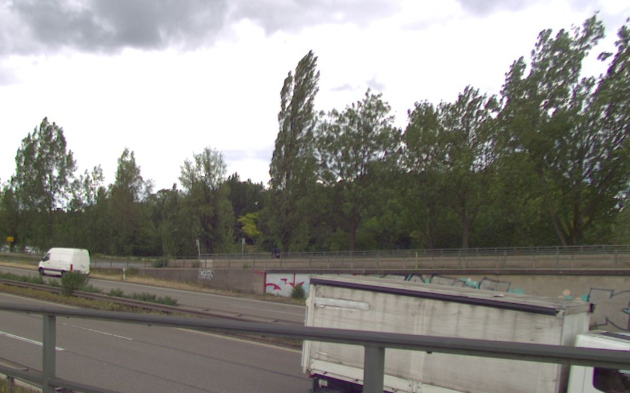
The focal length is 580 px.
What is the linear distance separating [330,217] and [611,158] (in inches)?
852

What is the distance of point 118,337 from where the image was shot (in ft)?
71.4

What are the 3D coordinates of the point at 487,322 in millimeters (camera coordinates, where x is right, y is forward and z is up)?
(3313, 11847, -2401)

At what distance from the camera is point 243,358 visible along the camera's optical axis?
64.5 ft

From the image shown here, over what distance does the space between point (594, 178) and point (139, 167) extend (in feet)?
167

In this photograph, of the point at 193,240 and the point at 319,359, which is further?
the point at 193,240

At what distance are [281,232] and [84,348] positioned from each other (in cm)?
3813

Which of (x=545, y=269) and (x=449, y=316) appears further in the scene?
(x=545, y=269)

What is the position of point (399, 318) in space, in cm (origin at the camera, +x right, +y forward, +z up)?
(172, 1244, -250)

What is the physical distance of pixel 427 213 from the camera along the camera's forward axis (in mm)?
51819

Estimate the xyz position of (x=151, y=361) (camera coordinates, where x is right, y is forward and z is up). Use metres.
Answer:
(-5.25, 17.86, -5.17)

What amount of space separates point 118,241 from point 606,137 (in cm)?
5350

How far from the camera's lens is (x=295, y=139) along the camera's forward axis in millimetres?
57179

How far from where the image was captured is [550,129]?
43.2 metres

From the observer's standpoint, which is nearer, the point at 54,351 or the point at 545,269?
the point at 54,351

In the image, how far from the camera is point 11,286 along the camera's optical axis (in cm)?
3478

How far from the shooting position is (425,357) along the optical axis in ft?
39.5

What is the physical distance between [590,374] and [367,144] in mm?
35513

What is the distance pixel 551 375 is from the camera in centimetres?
1255

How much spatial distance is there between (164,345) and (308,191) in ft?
93.1

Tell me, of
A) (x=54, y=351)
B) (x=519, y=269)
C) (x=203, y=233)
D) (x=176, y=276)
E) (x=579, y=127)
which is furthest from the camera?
(x=203, y=233)

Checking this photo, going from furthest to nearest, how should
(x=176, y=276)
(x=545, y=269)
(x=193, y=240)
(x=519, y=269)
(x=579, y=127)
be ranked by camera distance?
1. (x=193, y=240)
2. (x=176, y=276)
3. (x=579, y=127)
4. (x=545, y=269)
5. (x=519, y=269)

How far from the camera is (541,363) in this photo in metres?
12.6
